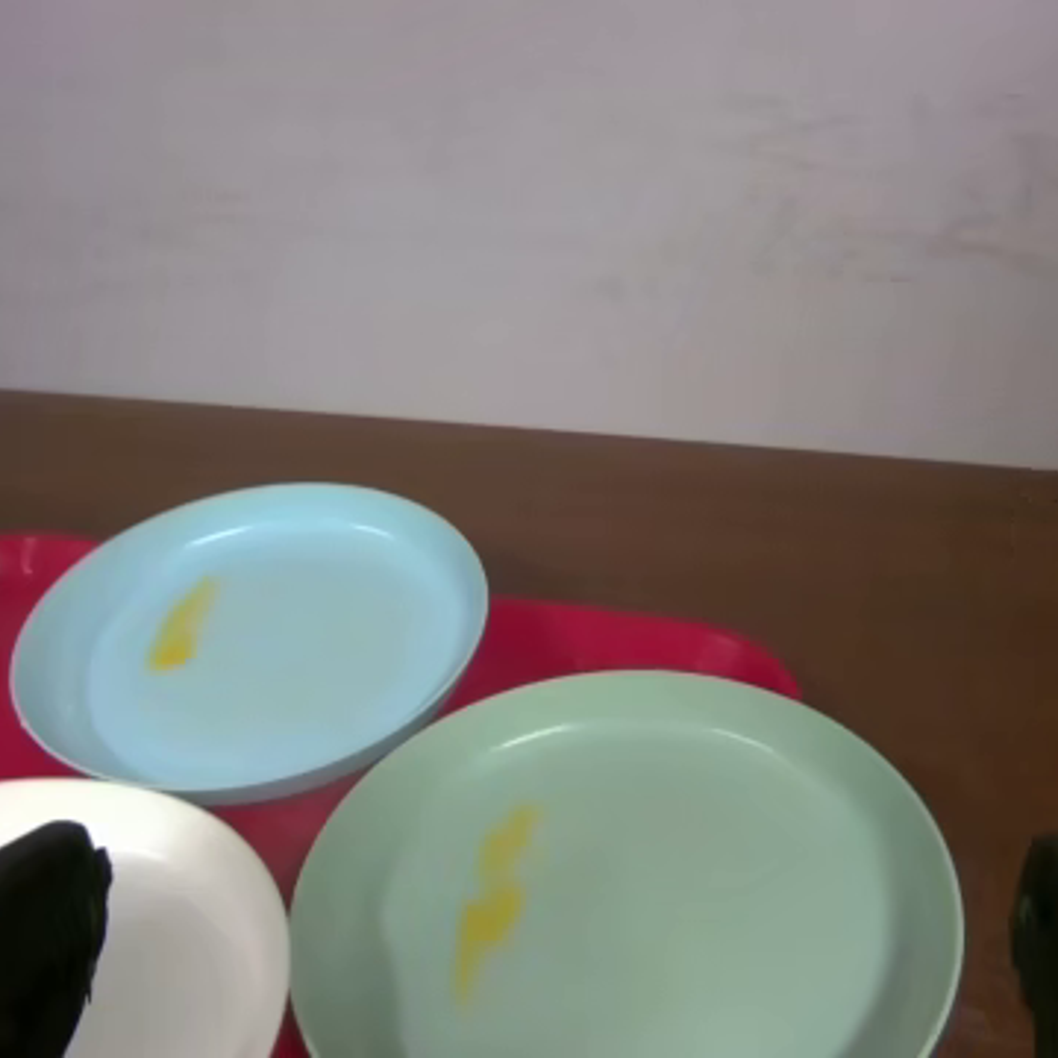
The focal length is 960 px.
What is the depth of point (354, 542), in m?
0.45
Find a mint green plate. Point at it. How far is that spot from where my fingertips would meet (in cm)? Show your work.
Where the fingertips would meet: pixel (550, 875), depth ≈ 9.5 cm
Mint green plate: pixel (630, 871), depth ≈ 29.8 cm
Ahead = object depth - fingertip depth = 29.8 - 9.5 = 20.3 cm
Right of the fingertips ≈ 2.5 cm
Down from the fingertips ≈ 7.4 cm
Straight-line distance = sqrt(ahead^2 + right^2 + down^2) = sqrt(20.3^2 + 2.5^2 + 7.4^2) = 21.8 cm
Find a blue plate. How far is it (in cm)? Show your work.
Pixel: (245, 648)
Edge pixels: (16, 697), (487, 593)
Size in the image = sqrt((487 - 16)^2 + (697 - 593)^2) = 482 px
Actual size ≈ 18.3 cm
Distance from the camera = focal length * actual size / size in the image = 960 * 18.3 / 482 = 36.4 cm
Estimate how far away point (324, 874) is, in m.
0.28
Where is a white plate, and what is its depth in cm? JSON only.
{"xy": [192, 965], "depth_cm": 27.3}
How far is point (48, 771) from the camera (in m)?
0.35
